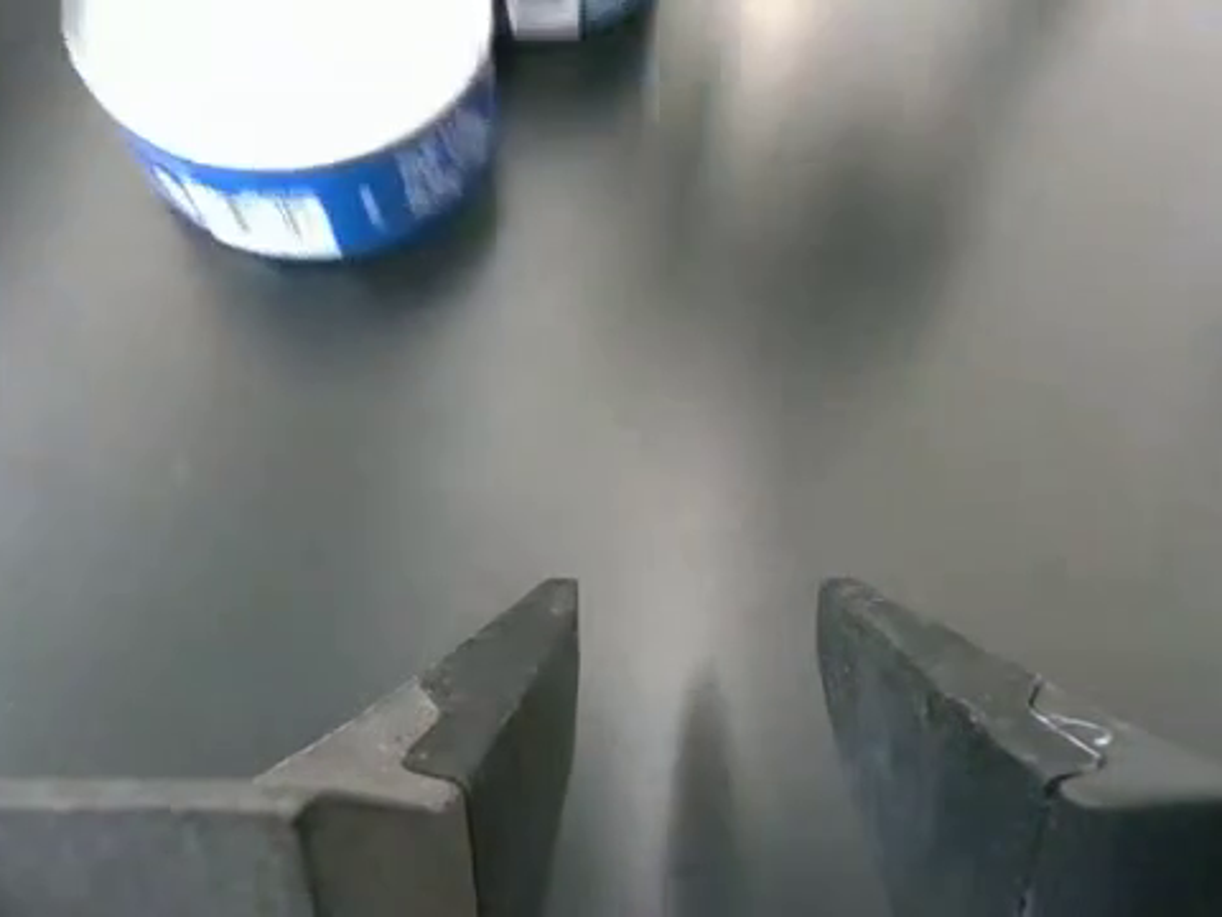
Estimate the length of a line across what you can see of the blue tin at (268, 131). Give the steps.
Physical span ≈ 7.5 cm
Edge pixels: (120, 131), (492, 131)
Apparent span = 492 - 120 = 372 px
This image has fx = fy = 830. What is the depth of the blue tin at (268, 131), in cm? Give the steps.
Distance = focal length * physical span / apparent span = 830 * 7.5 / 372 = 16.7 cm
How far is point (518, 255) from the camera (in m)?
0.193
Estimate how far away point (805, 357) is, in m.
0.190
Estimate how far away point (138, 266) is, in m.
0.184
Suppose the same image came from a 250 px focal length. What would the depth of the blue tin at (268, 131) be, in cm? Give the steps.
Distance = focal length * physical span / apparent span = 250 * 7.5 / 372 = 5.0 cm
